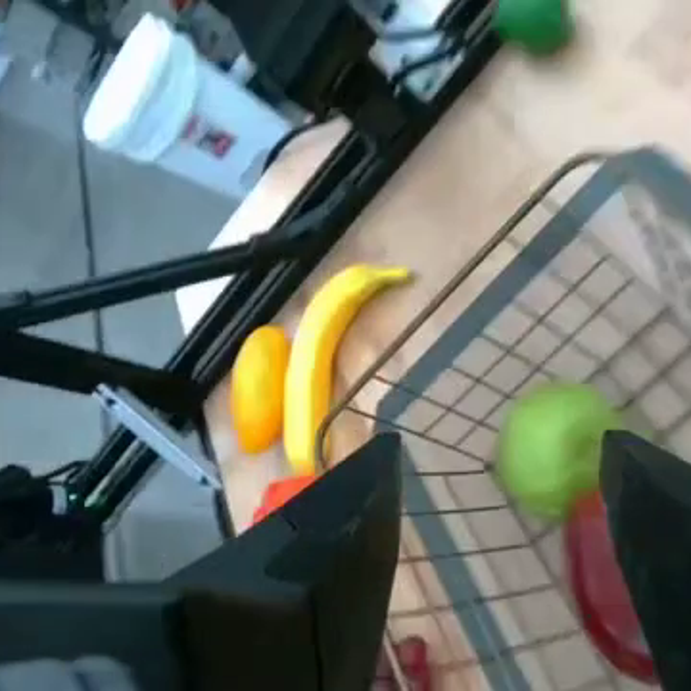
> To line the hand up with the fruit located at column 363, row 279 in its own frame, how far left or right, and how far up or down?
It's 7.5 cm to the left and 7.2 cm down in the gripper's frame.
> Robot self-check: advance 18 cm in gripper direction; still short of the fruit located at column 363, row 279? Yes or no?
Yes.
